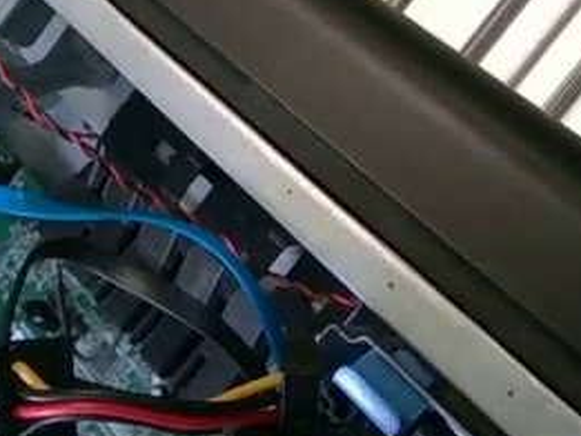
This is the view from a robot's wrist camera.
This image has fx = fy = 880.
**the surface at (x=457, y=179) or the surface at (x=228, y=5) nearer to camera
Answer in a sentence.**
Out of the surface at (x=457, y=179) and the surface at (x=228, y=5), closest to the camera is the surface at (x=457, y=179).

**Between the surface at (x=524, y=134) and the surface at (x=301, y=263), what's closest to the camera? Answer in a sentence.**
Of the two, the surface at (x=524, y=134) and the surface at (x=301, y=263), the one nearest the camera is the surface at (x=524, y=134).

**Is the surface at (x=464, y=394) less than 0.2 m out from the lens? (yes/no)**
Yes

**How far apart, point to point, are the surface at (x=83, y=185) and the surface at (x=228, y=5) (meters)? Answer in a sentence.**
The segment joining the surface at (x=83, y=185) and the surface at (x=228, y=5) has a length of 0.120 m.

